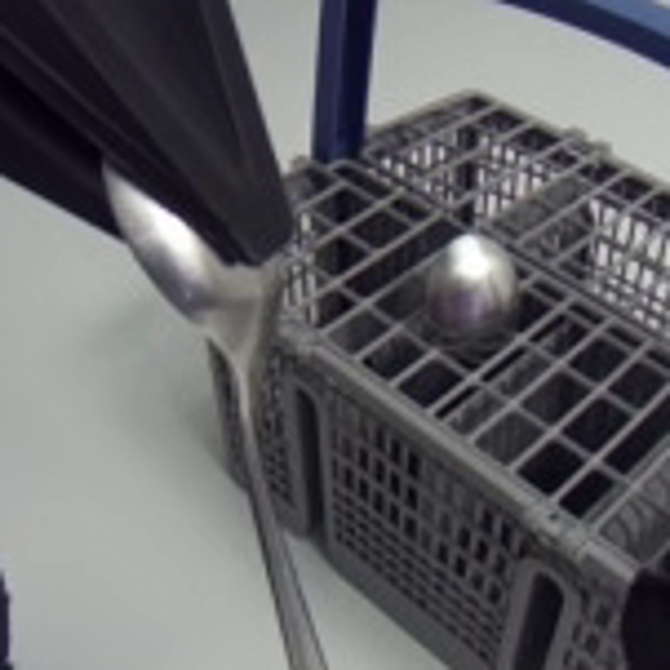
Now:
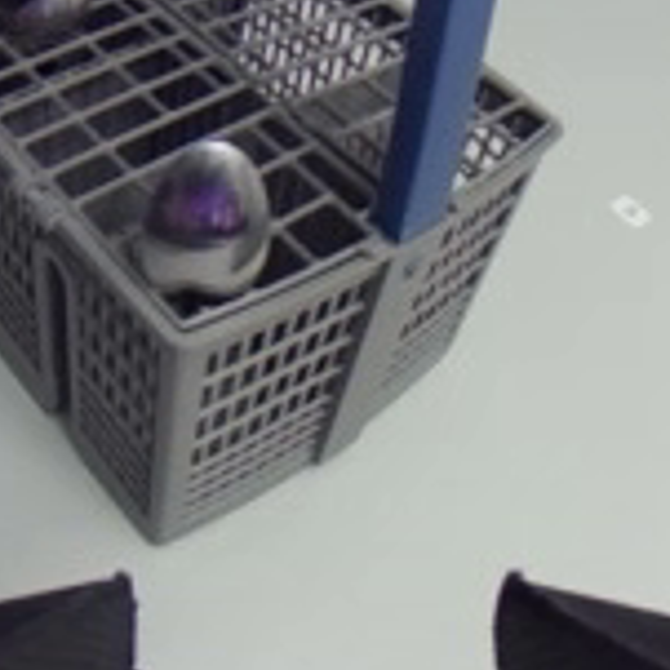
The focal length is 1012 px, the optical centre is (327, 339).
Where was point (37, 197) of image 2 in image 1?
[553, 528]
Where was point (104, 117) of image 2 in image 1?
[577, 426]
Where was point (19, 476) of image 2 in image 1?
out of view
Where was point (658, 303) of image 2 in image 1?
out of view
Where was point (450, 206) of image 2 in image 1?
out of view
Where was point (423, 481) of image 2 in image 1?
out of view
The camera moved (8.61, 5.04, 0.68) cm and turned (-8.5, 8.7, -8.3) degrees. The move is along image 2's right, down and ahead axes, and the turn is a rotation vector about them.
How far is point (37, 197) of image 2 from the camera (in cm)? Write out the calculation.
Same point in image 1: (553, 528)
Lens distortion: too large to triangulate
Depth: about 24.6 cm
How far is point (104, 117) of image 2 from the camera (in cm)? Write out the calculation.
Same point in image 1: (577, 426)
Lens distortion: too large to triangulate
Depth: about 27.0 cm
